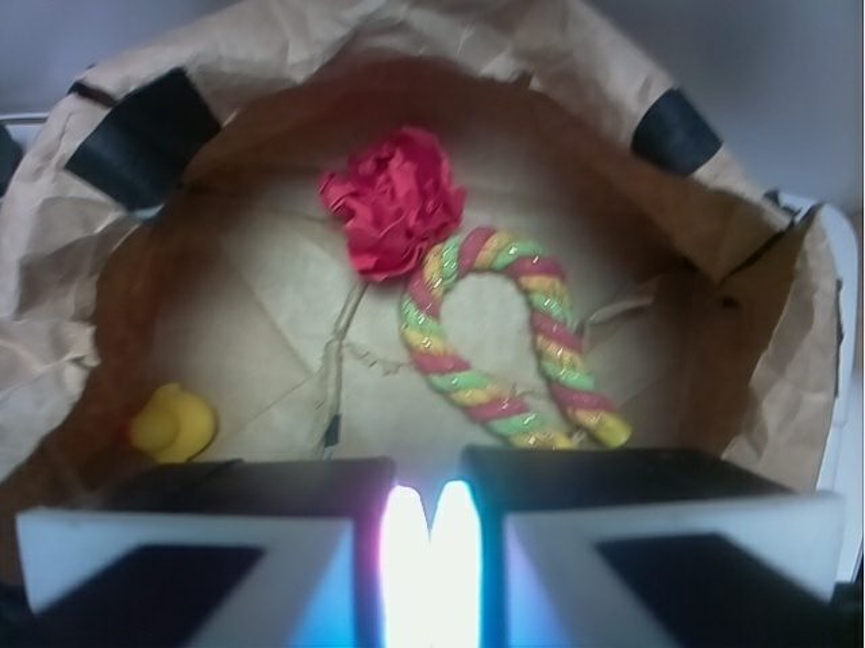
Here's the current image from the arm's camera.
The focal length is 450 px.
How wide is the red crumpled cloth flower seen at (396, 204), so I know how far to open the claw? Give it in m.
0.047

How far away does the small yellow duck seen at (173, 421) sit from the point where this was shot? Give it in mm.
181

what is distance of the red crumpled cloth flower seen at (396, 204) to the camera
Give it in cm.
16.3

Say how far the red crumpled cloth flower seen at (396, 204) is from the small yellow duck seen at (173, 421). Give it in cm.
12.6

